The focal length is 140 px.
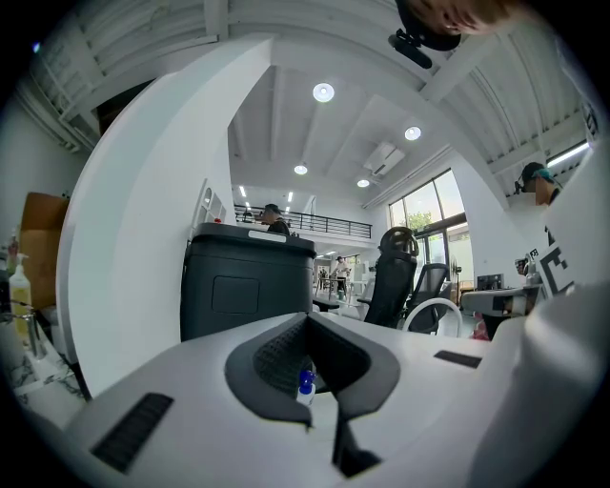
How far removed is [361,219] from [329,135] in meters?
3.905

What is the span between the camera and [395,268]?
0.628m

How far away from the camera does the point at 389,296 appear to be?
623 mm

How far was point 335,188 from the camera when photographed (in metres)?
5.848

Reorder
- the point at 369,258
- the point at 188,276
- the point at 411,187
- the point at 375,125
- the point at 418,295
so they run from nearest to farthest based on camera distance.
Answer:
the point at 188,276
the point at 418,295
the point at 375,125
the point at 411,187
the point at 369,258

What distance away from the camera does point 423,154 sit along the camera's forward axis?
324.8 cm

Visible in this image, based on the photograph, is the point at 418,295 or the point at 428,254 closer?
the point at 418,295

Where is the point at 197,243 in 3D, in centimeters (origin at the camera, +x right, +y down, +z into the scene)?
(-36.4, 0.0, 42.2)

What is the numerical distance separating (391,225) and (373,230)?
37.58 inches

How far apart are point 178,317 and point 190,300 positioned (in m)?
0.075

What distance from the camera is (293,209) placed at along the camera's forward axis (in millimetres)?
6119

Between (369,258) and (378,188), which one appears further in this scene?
(369,258)

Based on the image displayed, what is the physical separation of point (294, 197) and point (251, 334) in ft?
20.087

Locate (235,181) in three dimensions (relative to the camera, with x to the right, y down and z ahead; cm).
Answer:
(-264.6, -238.4, 495.3)

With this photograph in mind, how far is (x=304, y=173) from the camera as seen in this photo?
5420 mm

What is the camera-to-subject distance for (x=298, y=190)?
18.222 ft

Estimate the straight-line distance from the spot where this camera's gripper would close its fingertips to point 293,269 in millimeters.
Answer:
444

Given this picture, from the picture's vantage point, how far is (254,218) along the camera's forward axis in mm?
5186

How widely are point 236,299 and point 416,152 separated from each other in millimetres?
5797

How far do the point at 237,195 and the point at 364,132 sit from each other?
510.4 cm

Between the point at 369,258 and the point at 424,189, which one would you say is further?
the point at 369,258

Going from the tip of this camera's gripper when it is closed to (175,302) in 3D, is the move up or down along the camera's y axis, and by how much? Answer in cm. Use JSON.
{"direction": "down", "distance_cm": 10.9}

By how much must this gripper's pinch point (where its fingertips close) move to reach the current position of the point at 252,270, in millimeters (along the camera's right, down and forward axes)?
(-188, 38, 358)

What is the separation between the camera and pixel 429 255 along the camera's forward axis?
402.0cm

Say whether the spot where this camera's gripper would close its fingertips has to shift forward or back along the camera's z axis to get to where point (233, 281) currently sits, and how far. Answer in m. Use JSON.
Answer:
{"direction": "forward", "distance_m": 0.324}

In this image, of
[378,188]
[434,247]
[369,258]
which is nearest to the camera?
[434,247]

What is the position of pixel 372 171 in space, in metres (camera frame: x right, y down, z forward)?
(2.491, -2.682, 4.689)
